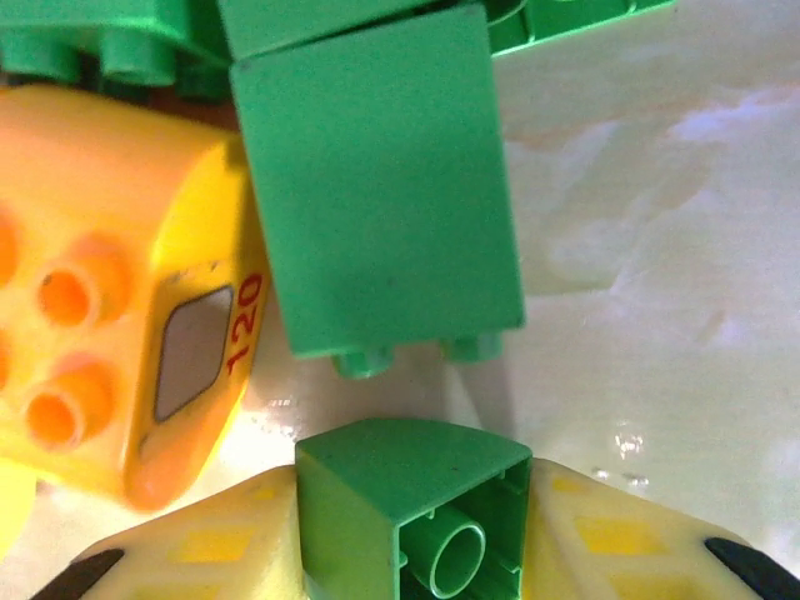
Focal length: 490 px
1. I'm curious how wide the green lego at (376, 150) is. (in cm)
It's about 3.0 cm across.
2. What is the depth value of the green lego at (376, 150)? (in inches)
About 2.3 in from the camera.
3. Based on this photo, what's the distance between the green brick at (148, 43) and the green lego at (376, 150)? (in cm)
About 3.4 cm.
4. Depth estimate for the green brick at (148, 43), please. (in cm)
The green brick at (148, 43) sits about 6.3 cm away.
